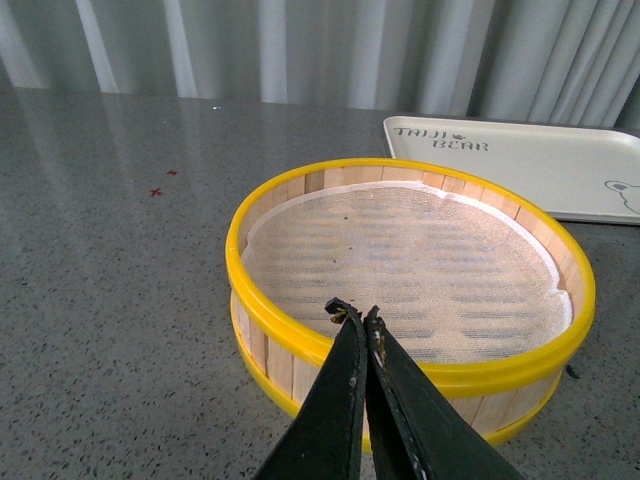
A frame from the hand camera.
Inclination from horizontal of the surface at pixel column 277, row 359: 87°
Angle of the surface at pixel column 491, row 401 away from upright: 4°
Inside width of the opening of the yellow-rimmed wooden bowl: 213 millimeters
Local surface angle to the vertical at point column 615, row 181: 90°
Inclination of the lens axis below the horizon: 34°
